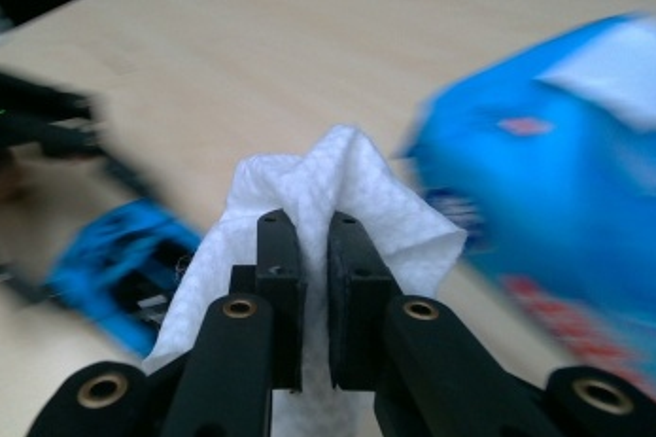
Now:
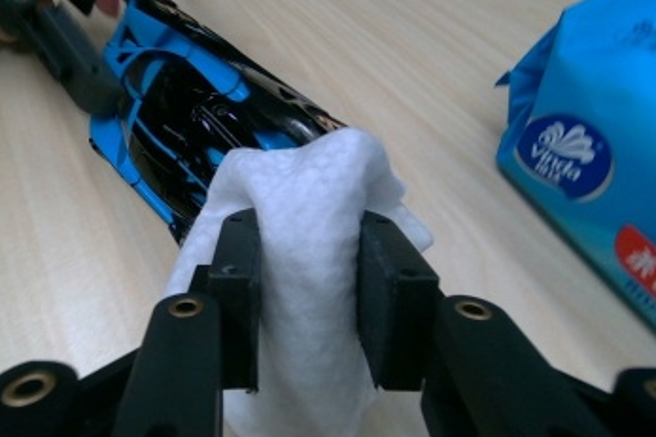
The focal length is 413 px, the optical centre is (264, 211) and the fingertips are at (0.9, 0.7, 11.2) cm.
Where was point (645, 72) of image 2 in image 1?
[493, 152]
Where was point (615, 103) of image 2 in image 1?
[483, 176]
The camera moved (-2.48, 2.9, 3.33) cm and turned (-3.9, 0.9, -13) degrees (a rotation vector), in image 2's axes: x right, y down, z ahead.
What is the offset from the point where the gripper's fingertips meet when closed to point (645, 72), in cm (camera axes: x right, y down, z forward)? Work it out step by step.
Match in image 1: (493, 152)
Lens distortion: small
Corrected for the turn = (493, 152) rotated by (3.9, -0.9, 13) degrees = (497, 176)
Parallax in x = 497 - 645 = -148 px
Pixels from centre = 497 - 264 = 233 px
Depth = (focal length * move right - pixels from centre * move ahead) / parallax = (413 * (-2.48) - 233 * 3.33) / (-148) = (-1024.24 - 775.89) / (-148) = -1800.13 / (-148) = 12.2 cm
Right of the camera = (x - centre x) * depth / focal length = (645 - 264) * 12.2 / 413 = 11.3 cm
Down from the camera = (y - centre y) * depth / focal length = (72 - 211) * 12.2 / 413 = -4.1 cm
From the fingertips = (right, down, depth) - fingertips = (11.3, -4.1, 12.2) - (0.9, 0.7, 11.2) = (10.4, -4.8, 1.0) cm
Would the fingertips close on that exact spot? no
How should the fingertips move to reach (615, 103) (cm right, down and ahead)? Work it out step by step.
Match in image 1: (483, 176)
Lens distortion: small
Corrected for the turn = (483, 176) rotated by (3.9, -0.9, 13) degrees = (481, 198)
Parallax in x = 481 - 615 = -134 px
Pixels from centre = 481 - 264 = 217 px
Depth = (focal length * move right - pixels from centre * move ahead) / parallax = (413 * (-2.48) - 217 * 3.33) / (-134) = (-1024.24 - 722.61) / (-134) = -1746.85 / (-134) = 13.0 cm
Right of the camera ~ 11.2 cm
Down from the camera ~ -3.5 cm
From the fingertips = (right, down, depth) - fingertips = (11.2, -3.5, 13.0) - (0.9, 0.7, 11.2) = (10.3, -4.2, 1.8) cm
Would the fingertips close on that exact spot? no
